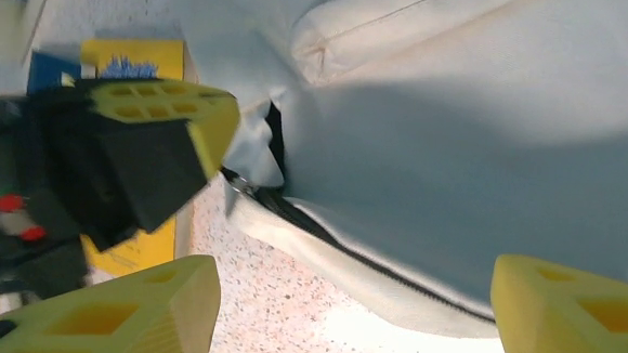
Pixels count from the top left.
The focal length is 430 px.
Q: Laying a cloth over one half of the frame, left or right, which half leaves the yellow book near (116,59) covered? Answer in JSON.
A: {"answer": "left"}
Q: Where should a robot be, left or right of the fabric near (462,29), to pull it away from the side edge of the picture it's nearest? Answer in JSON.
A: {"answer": "left"}
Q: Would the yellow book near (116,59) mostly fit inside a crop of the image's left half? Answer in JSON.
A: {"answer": "yes"}
